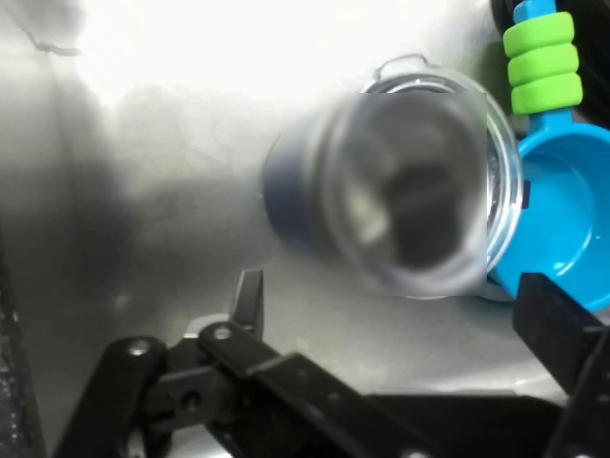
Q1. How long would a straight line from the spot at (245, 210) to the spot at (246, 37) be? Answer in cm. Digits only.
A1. 9.4

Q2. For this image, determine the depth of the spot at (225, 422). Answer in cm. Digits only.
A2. 11.4

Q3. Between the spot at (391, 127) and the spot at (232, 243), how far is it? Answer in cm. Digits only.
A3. 12.6

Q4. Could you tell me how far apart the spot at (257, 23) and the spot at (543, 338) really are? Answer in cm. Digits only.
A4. 21.0

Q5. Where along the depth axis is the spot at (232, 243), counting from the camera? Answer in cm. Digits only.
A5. 26.4

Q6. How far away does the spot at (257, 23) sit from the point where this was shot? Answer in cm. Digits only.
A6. 25.6

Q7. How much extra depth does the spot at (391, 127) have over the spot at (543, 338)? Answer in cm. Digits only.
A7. 3.1

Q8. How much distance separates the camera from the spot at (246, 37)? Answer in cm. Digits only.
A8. 25.6

